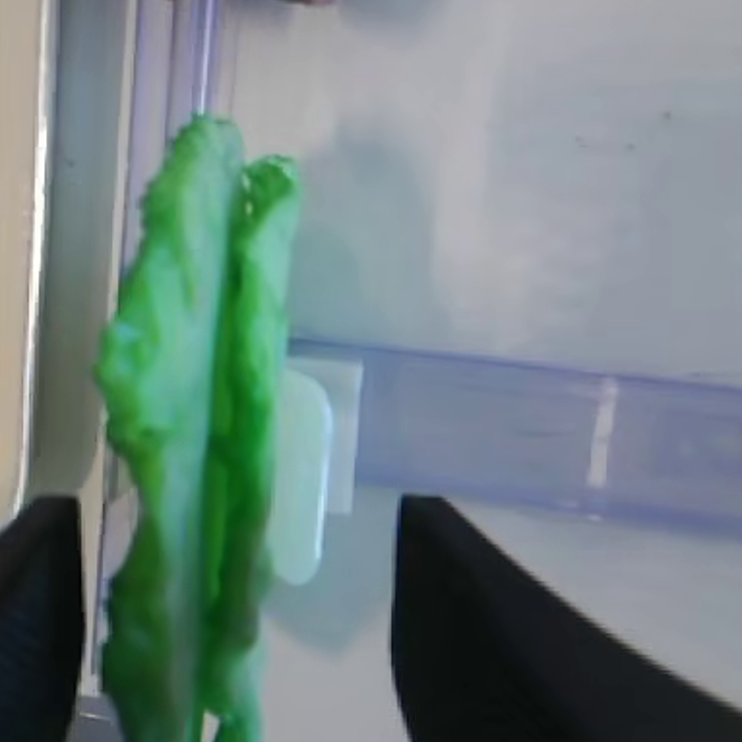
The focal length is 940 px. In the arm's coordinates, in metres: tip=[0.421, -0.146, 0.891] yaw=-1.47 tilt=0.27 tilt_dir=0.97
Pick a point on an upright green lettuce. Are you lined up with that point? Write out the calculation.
Upright green lettuce: pixel (194, 493)
Spot straight below the gripper: (239, 626)
Error right in the picture ~ -0.004 m
Error up in the picture ~ 0.019 m
Picture right, in the arm's axes = (cos(yaw), sin(yaw)) = (cos(-1.47), sin(-1.47)) = (0.101, -0.995)
Picture up, in the arm's axes = (-sin(yaw), cos(yaw)) = (0.995, 0.101)
Move = error right * picture right + error up * picture up = -0.004 * (0.101, -0.995) + 0.019 * (0.995, 0.101) = (0.019, 0.006) m
Goal = tip + move = (0.421, -0.146) + (0.019, 0.006) = (0.440, -0.140) m
Distance to move = sqrt(0.019**2 + 0.006**2) = 0.01992 m
Lined up (within 0.02 m)? 0.01992 < 0.02, so yes
